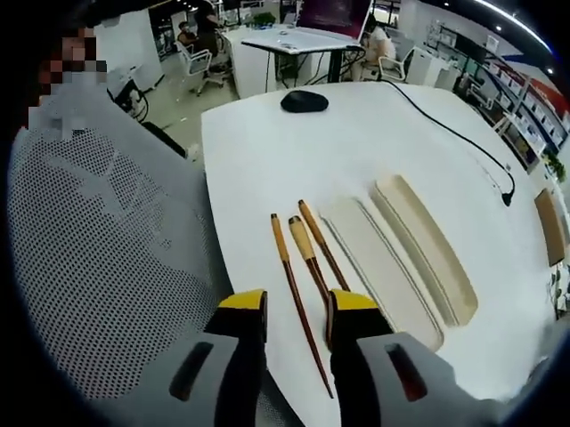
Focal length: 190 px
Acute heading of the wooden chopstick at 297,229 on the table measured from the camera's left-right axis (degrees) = 69 degrees
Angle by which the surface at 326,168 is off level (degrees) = 0 degrees
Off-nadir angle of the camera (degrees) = 29 degrees
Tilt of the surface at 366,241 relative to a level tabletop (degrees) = 0 degrees
